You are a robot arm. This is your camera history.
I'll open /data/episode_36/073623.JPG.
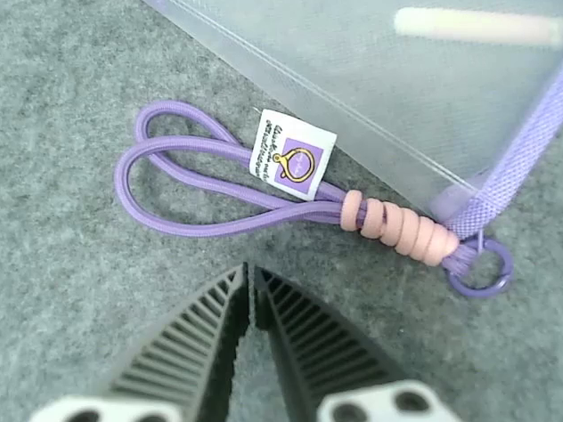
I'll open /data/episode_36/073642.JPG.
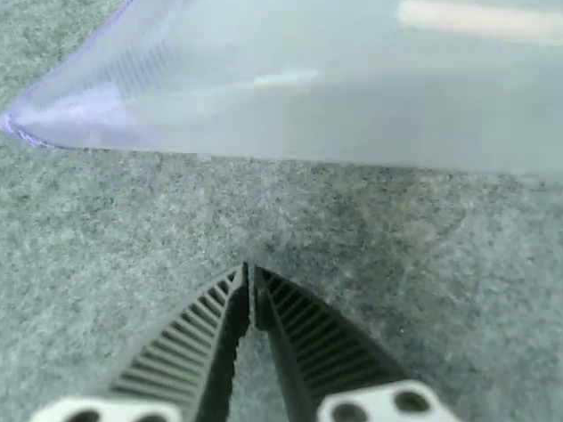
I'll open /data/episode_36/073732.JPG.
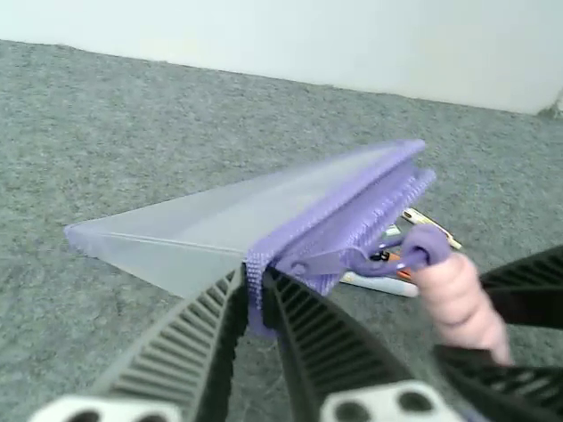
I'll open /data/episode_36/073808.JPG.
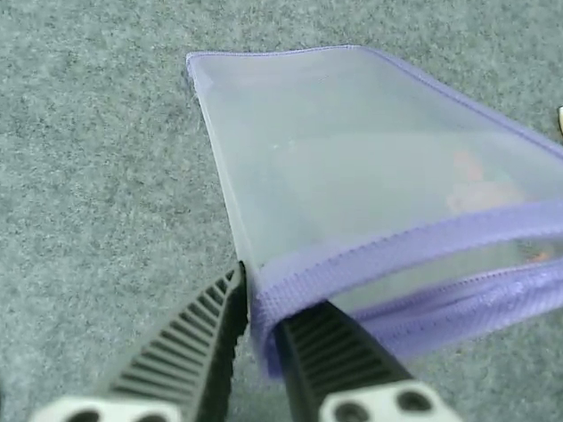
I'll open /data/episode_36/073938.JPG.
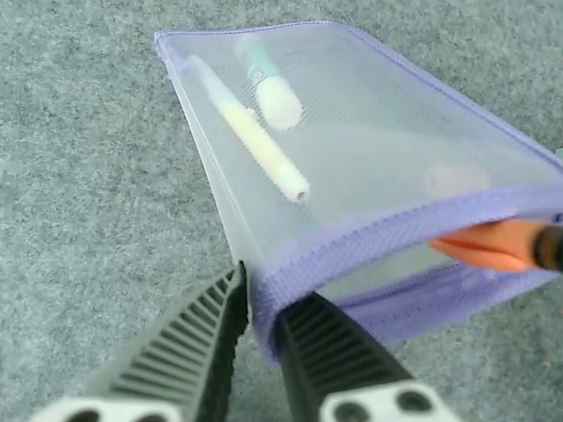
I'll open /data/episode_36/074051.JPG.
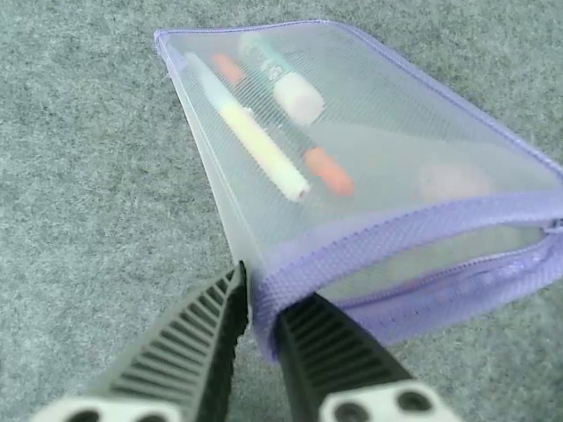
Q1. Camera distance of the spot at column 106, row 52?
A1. It's about 25.1 centimeters away.

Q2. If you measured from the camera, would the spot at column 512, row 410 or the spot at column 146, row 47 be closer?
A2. The spot at column 146, row 47 is closer to the camera.

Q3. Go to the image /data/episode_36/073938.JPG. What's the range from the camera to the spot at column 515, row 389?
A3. I'd say 31.1 centimeters.

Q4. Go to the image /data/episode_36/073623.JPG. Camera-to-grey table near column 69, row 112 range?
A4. Looks like 17.1 centimeters.

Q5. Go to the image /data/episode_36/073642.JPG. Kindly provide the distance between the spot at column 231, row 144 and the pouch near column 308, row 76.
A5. It comes to 4.4 centimeters.

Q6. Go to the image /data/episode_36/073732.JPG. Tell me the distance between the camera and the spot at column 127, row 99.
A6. The spot at column 127, row 99 sits about 41.2 centimeters away.

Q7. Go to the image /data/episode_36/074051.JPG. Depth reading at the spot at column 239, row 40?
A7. Around 25.1 centimeters.

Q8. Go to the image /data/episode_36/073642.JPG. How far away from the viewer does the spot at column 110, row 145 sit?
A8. 16.7 centimeters.

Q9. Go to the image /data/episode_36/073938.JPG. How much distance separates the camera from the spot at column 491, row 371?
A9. It's about 30.8 centimeters away.

